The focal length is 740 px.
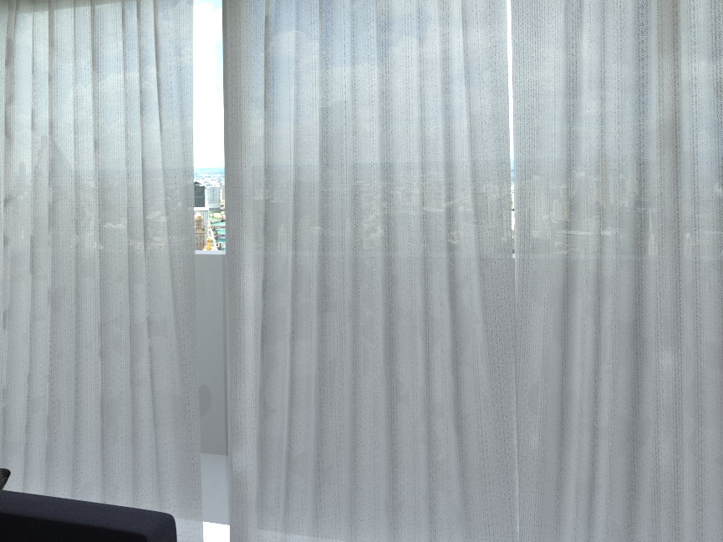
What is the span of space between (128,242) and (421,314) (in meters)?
1.30

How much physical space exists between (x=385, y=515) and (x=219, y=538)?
0.84 m

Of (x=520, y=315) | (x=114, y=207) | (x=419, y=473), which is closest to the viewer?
(x=520, y=315)

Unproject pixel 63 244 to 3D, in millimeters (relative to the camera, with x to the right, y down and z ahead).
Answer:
(-1311, -119, 3247)

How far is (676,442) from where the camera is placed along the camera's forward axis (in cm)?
250

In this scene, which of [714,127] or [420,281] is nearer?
[714,127]

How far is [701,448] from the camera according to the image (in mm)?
2526

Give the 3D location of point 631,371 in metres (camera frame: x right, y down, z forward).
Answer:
(0.90, 0.33, 2.51)

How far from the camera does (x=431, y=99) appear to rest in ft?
8.71

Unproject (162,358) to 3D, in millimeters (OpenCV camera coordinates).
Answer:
(-834, 364, 3141)

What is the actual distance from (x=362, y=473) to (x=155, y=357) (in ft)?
3.21

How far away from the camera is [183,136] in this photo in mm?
3003

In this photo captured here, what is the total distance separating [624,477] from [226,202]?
1816 mm

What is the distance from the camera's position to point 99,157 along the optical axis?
3.10 m

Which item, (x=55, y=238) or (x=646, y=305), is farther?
(x=55, y=238)

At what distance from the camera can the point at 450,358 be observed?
271cm

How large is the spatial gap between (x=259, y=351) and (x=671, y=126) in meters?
1.73

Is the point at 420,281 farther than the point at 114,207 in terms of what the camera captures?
No

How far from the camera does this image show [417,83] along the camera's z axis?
264 centimetres

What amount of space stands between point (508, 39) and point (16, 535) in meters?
2.50

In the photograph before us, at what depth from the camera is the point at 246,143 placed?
2.87 meters

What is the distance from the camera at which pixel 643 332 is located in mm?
2474

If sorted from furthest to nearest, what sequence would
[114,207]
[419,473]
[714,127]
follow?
1. [114,207]
2. [419,473]
3. [714,127]
